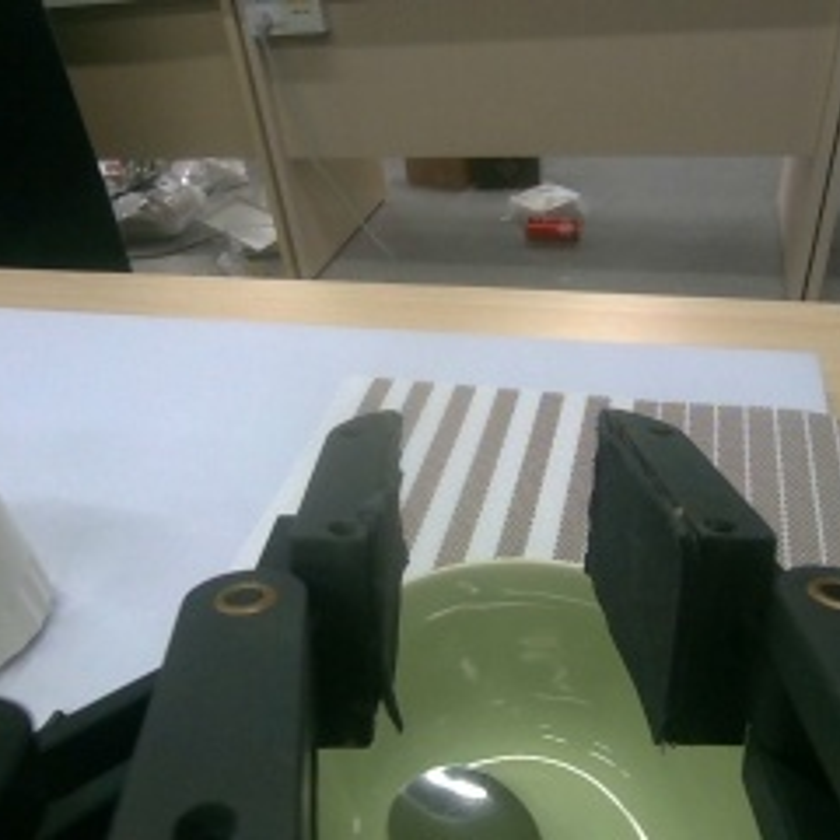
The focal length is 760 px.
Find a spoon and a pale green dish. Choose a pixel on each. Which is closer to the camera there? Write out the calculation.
Spoon: at (453, 803), depth ≈ 19.8 cm
Pale green dish: at (519, 708), depth ≈ 22.4 cm
Comparison: 19.8 < 22.4
Closer: spoon
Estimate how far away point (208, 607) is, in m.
0.067
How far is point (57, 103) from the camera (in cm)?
139.5
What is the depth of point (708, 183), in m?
2.215
